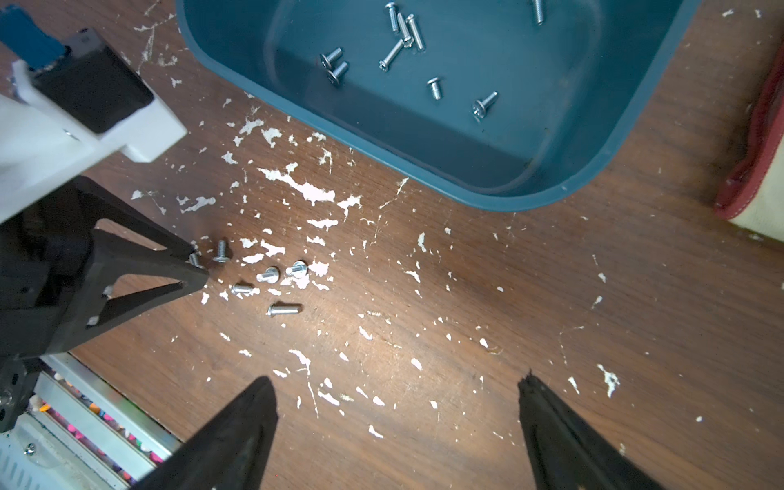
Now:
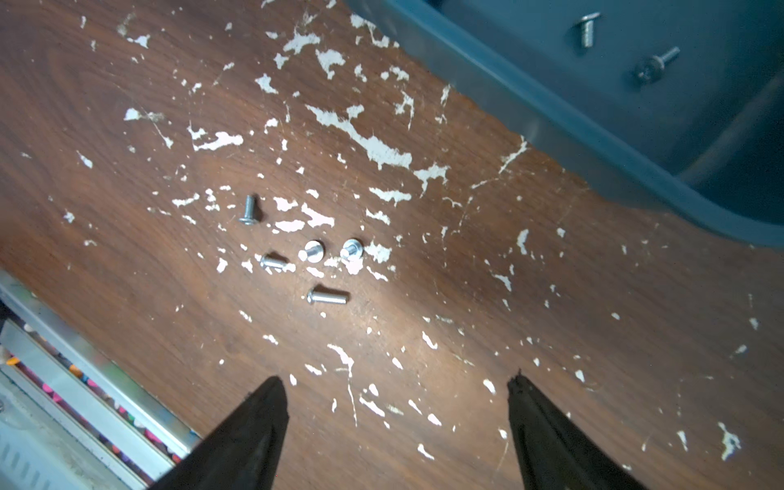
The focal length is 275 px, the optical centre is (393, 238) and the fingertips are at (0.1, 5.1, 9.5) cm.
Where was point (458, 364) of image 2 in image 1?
[390, 349]
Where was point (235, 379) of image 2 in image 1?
[220, 393]
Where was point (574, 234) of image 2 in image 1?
[458, 231]
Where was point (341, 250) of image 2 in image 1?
[292, 271]
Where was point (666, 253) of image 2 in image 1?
[525, 233]
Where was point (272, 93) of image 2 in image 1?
[234, 164]
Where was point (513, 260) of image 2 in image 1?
[417, 257]
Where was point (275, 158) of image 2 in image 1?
[238, 210]
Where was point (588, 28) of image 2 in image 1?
[433, 87]
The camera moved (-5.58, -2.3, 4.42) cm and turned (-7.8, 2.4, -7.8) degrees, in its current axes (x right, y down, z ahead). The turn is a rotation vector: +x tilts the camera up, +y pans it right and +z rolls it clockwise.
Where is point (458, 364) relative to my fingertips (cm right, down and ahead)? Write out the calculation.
Same point in image 1: (390, 349)
Lens distortion: small
Corrected for the turn = (390, 349) rotated by (7.8, -2.4, 7.8) degrees = (367, 306)
Disparity in x = 367 - 458 = -91 px
Pixels from centre = 367 - 393 = -26 px
Depth = (focal length * move right - pixels from centre * move ahead) / disparity = (275 * (-5.58) - (-26) * 4.42) / (-91) = (-1534.5 - (-114.92)) / (-91) = -1419.58 / (-91) = 15.6 cm
Right of the camera ≈ 3.7 cm
Down from the camera ≈ 6.7 cm
From the fingertips = (right, down, depth) - fingertips = (3.7, 6.7, 15.6) - (0.1, 5.1, 9.5) = (3.6, 1.6, 6.1) cm
Between the fingers? no
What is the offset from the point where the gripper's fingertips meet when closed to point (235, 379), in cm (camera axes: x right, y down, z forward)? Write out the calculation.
Same point in image 1: (220, 393)
Lens distortion: small
Corrected for the turn = (220, 393) rotated by (7.8, -2.4, 7.8) degrees = (198, 326)
Disparity in y = 326 - 379 = -53 px
Pixels from centre = 326 - 238 = 88 px
Depth = (focal length * move down - pixels from centre * move ahead) / disparity = (275 * (-2.3) - 88 * 4.42) / (-53) = (-632.5 - 388.96) / (-53) = -1021.46 / (-53) = 19.3 cm
Right of the camera ≈ -11.2 cm
Down from the camera ≈ 9.2 cm
From the fingertips = (right, down, depth) - fingertips = (-11.2, 9.2, 19.3) - (0.1, 5.1, 9.5) = (-11.3, 4.1, 9.8) cm
Between the fingers? no
